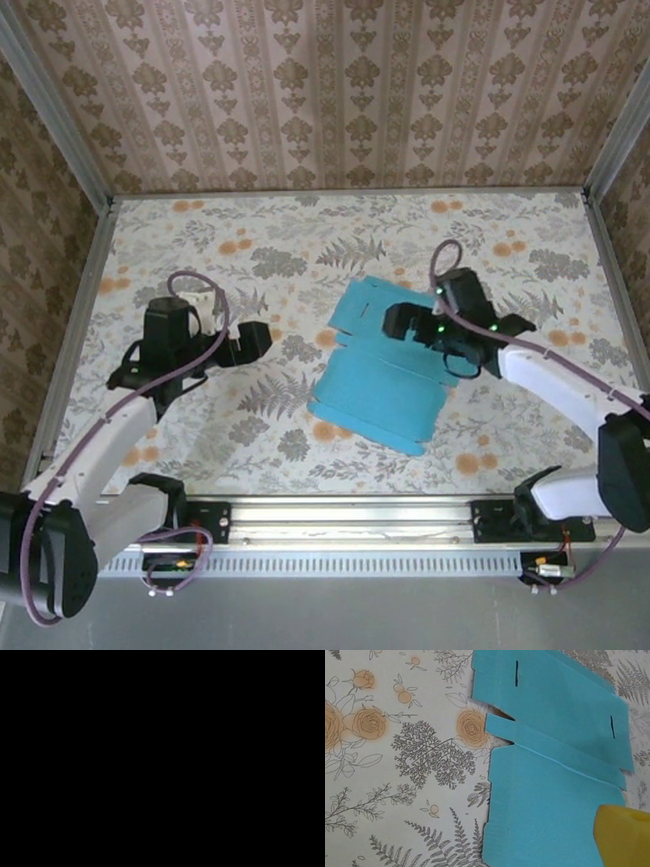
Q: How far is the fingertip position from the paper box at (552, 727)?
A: around 0.293 m
